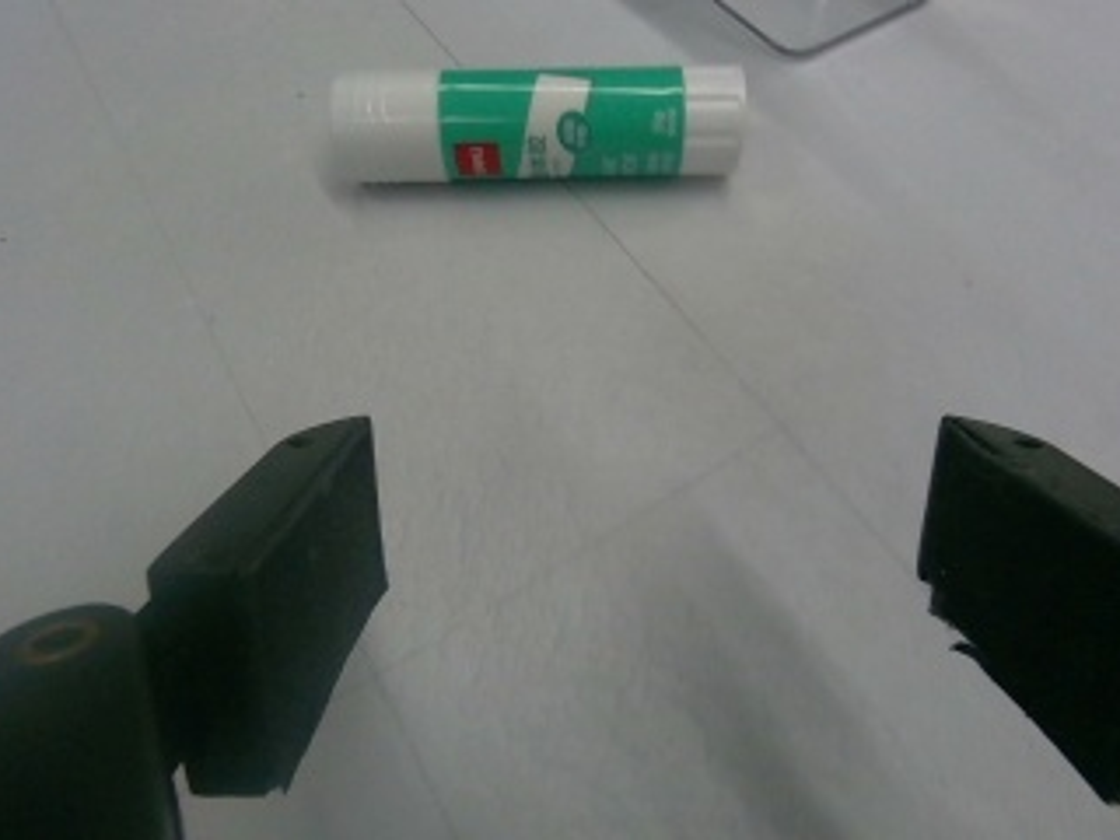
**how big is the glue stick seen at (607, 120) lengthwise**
95 mm

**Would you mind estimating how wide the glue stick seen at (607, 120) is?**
23 mm

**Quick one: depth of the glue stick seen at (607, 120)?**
174 mm

